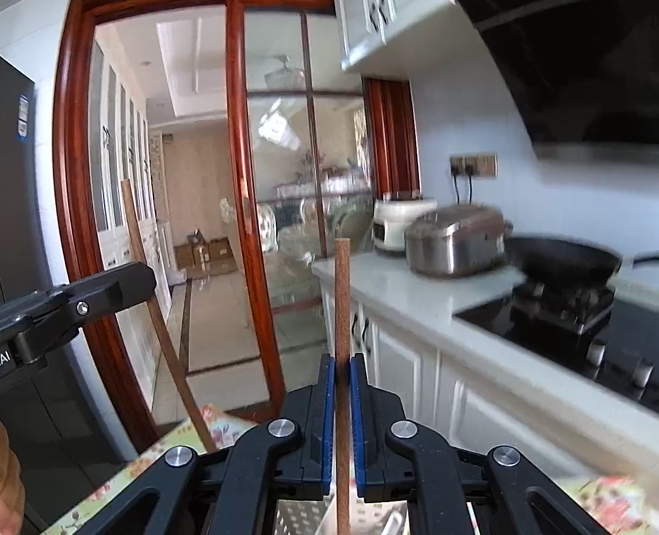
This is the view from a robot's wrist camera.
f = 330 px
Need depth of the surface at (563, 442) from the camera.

approximately 374 millimeters

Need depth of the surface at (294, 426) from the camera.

approximately 76 millimeters

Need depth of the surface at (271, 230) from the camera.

approximately 1432 millimeters

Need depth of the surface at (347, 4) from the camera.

approximately 1075 millimeters

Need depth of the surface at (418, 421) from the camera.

approximately 814 millimeters

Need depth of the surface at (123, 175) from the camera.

approximately 1944 millimeters

